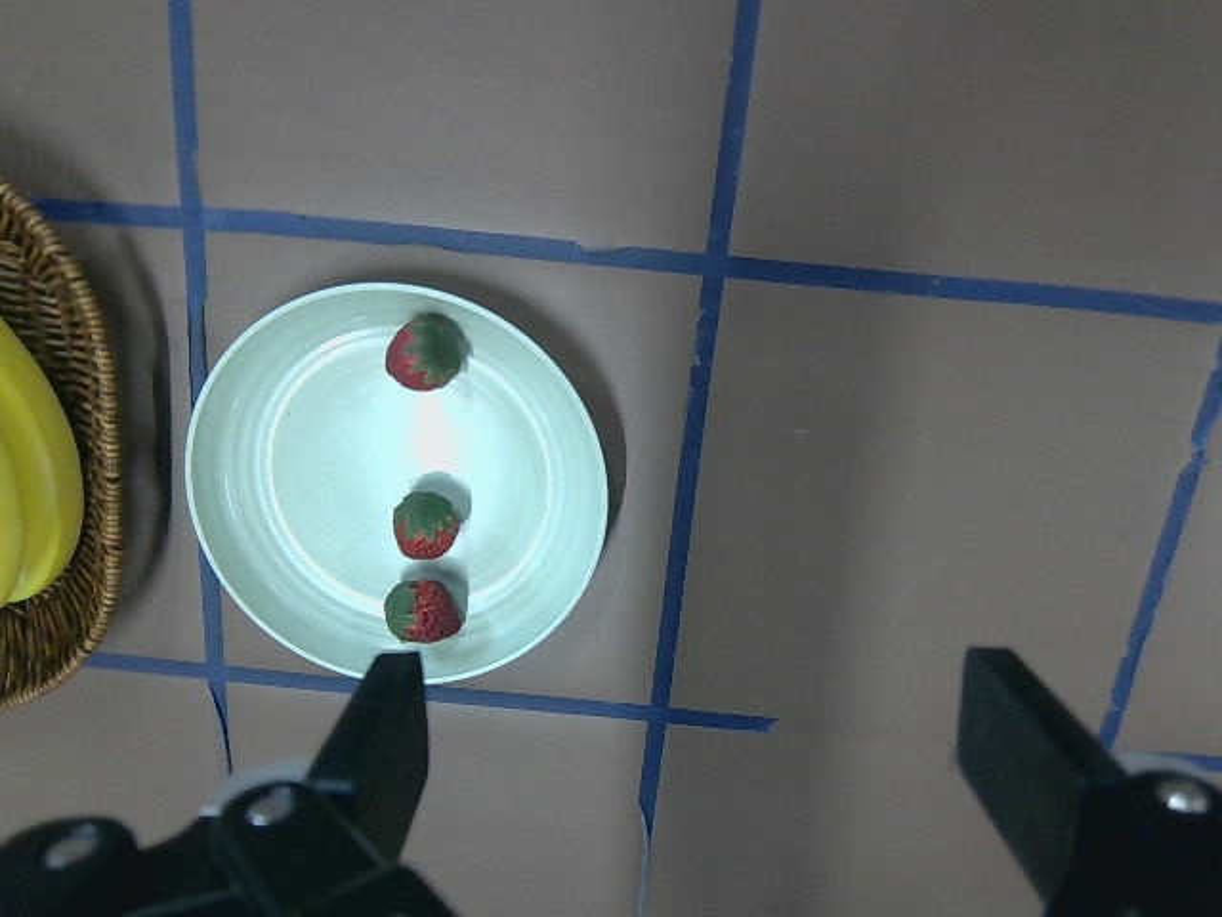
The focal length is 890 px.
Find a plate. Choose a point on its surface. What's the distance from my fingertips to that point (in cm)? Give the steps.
Where the fingertips would meet: pixel (689, 672), depth ≈ 15.9 cm
Plate: pixel (306, 478), depth ≈ 43.7 cm
Ahead = object depth − fingertip depth = 43.7 − 15.9 = 27.8 cm
Right of the fingertips ≈ -16.8 cm
Down from the fingertips ≈ -2.8 cm
Total distance = √(ahead² + right² + down²) = √(27.8² + (-16.8)² + (-2.8)²) = 32.6 cm
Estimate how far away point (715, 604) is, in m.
0.458
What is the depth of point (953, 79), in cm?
37.7
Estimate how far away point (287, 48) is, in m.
0.382
